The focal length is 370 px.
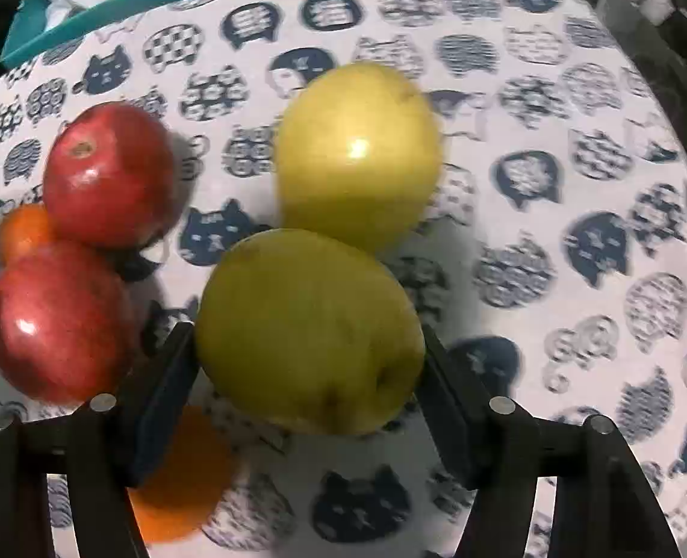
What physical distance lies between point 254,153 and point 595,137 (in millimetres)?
192

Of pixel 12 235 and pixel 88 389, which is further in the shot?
pixel 12 235

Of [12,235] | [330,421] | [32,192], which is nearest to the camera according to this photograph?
[330,421]

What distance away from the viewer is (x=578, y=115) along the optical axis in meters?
0.168

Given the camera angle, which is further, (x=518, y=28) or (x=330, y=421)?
(x=518, y=28)

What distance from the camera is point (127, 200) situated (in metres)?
0.133

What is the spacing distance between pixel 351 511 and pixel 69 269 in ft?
0.482

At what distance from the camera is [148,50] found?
0.182 m

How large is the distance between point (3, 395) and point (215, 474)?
0.154 meters

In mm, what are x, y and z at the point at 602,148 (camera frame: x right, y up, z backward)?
(147, 66, -161)

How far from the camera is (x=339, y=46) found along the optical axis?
7.39 inches

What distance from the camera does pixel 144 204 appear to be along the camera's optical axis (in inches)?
5.54

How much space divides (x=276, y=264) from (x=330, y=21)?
17.9 cm

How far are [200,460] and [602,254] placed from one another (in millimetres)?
197

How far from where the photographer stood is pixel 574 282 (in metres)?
0.155

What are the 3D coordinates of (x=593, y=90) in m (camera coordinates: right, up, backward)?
(0.158, 0.107, -0.167)

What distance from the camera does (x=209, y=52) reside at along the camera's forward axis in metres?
0.186

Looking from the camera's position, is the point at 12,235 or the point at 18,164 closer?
the point at 12,235

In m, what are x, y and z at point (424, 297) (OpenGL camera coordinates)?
(0.036, -0.008, -0.163)

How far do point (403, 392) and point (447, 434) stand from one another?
0.054 feet

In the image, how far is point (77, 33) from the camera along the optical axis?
24.7 cm

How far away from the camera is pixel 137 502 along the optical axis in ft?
0.301

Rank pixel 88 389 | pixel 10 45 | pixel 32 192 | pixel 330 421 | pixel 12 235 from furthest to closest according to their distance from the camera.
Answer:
1. pixel 10 45
2. pixel 32 192
3. pixel 12 235
4. pixel 88 389
5. pixel 330 421
